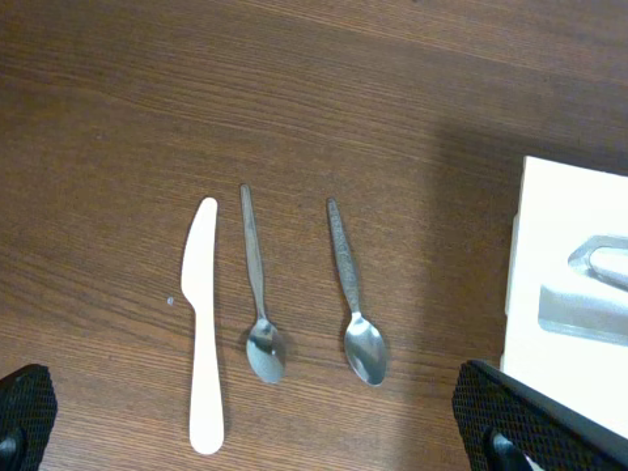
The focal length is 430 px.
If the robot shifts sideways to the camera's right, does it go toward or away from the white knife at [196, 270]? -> away from
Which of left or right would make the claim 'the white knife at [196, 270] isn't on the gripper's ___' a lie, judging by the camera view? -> left
